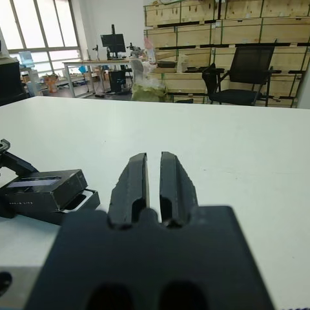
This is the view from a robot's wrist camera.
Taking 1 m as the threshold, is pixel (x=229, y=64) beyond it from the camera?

Yes.

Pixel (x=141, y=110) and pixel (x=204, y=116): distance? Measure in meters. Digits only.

0.22

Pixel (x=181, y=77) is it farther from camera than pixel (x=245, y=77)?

Yes.

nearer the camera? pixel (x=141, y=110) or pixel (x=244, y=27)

pixel (x=141, y=110)

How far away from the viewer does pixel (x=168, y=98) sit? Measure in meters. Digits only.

2.65

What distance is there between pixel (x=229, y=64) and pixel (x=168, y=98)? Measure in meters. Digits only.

0.83

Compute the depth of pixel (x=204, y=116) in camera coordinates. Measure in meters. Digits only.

0.57

